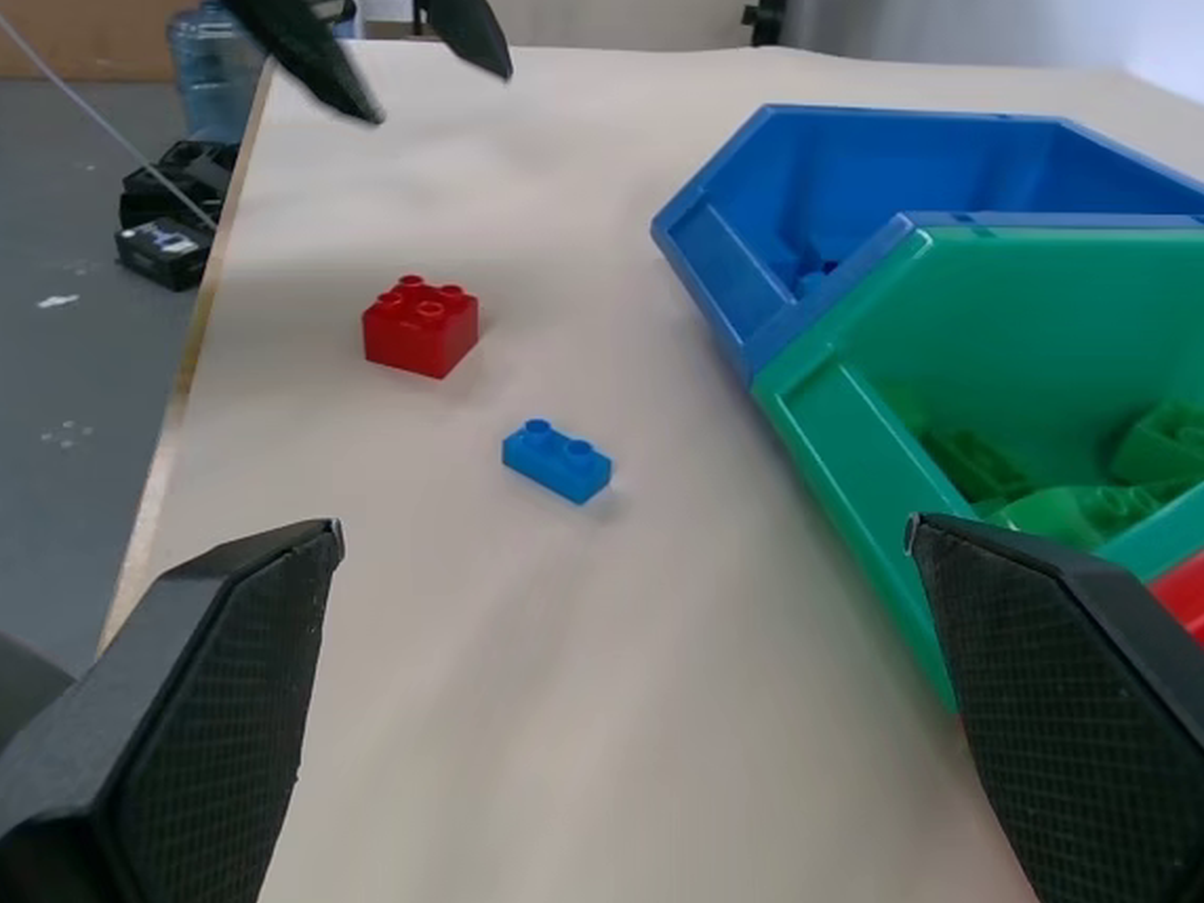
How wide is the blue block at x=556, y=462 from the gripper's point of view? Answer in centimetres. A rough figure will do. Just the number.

2

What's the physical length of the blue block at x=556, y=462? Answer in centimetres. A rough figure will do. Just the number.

3

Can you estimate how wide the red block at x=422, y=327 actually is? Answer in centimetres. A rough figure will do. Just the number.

4

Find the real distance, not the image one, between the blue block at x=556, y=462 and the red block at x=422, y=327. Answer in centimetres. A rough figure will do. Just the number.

8

